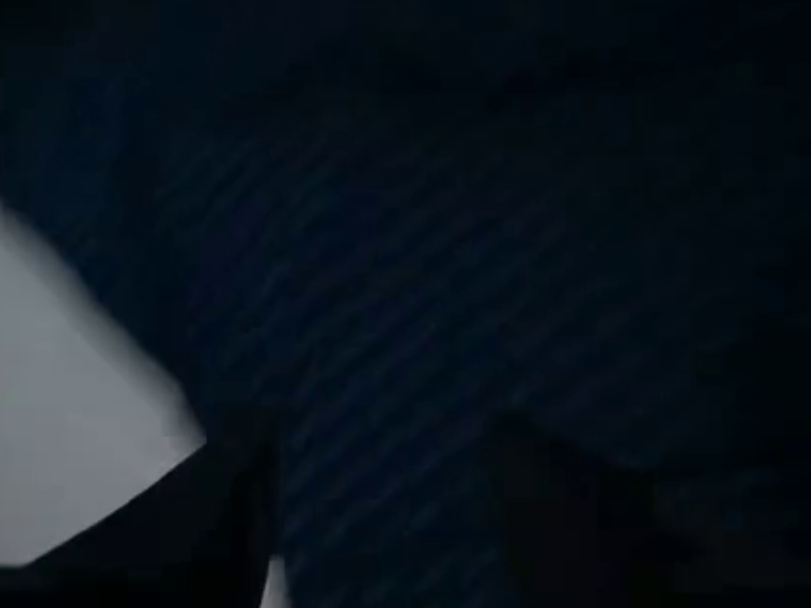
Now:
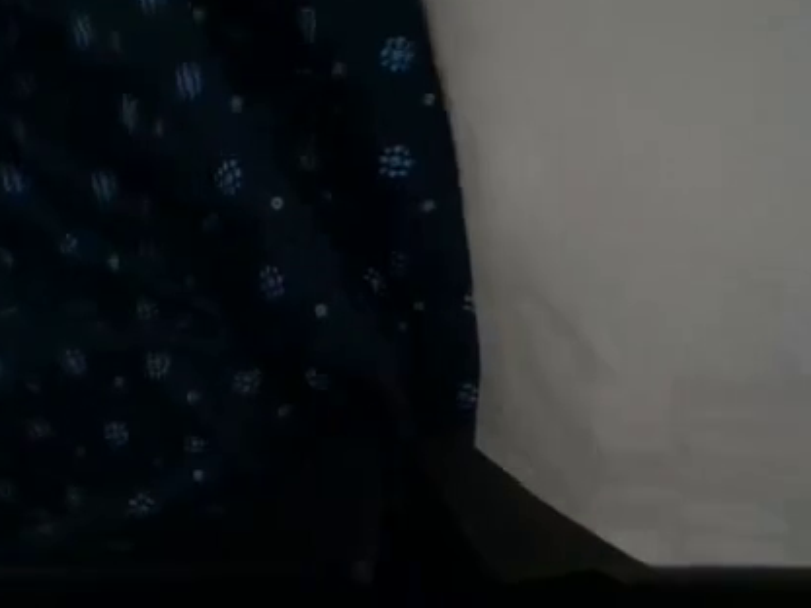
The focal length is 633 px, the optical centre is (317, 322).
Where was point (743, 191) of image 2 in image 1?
out of view
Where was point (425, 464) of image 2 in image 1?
on the gripper
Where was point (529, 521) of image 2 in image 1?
on the gripper
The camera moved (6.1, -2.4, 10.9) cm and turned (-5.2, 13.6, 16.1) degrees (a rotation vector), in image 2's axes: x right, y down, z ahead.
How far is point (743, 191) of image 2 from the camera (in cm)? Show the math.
Match in image 1: out of view, so can't triangulate
Depth ≈ 10.7 cm
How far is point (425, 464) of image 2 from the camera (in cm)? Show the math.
Match in image 1: it moves with the camera, so can't triangulate
Depth ≈ 8.1 cm
